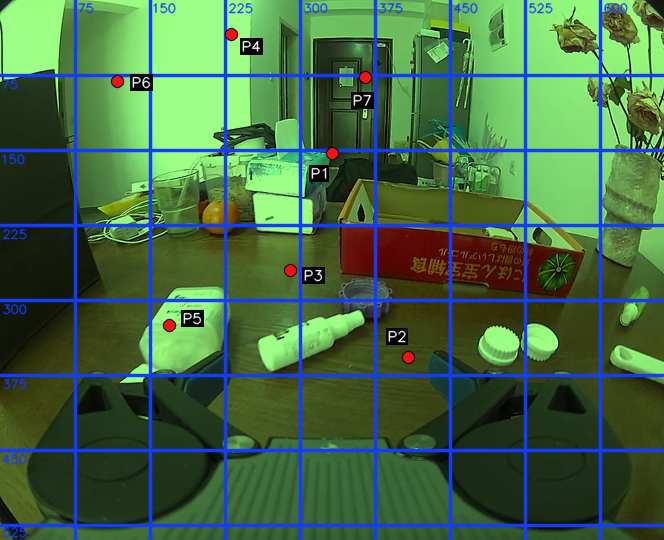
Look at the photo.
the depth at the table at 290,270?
about 1.3 feet
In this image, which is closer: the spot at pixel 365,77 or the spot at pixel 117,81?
the spot at pixel 117,81
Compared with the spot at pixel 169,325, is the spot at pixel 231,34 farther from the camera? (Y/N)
Y
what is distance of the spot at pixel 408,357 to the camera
about 0.8 feet
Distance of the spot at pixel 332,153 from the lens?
about 14.5 feet
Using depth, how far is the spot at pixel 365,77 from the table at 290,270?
about 14.6 feet
